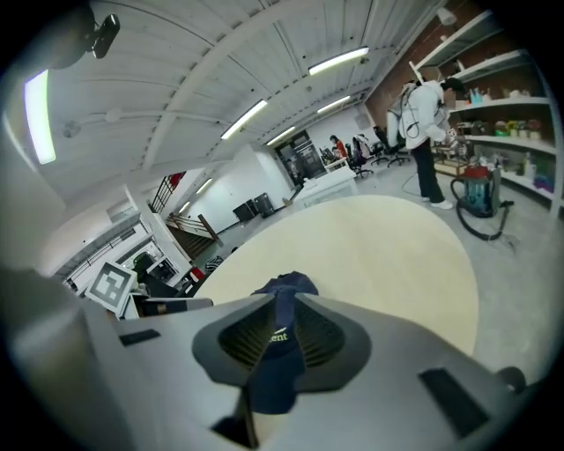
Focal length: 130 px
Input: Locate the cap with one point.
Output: (275, 348)
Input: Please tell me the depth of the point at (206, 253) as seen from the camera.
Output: That's 4.6 m.
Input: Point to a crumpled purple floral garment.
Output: I can't find the crumpled purple floral garment in this picture.
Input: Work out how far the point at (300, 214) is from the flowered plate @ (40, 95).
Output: I don't see the flowered plate anywhere in the frame.
